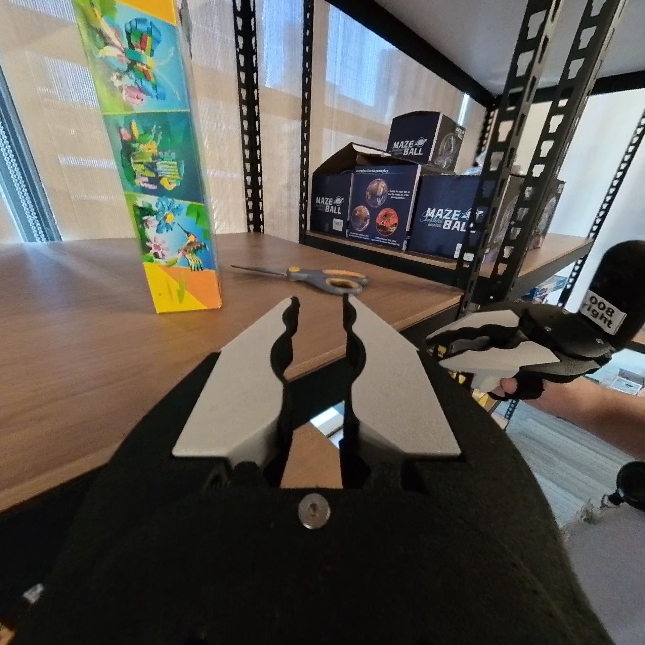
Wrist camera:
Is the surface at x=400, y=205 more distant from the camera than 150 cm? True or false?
False.
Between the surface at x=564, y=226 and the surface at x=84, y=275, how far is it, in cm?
Approx. 282 cm.
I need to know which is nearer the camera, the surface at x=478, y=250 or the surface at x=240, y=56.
The surface at x=478, y=250.
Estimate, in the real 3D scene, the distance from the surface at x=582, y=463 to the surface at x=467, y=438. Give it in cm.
Approx. 220 cm.
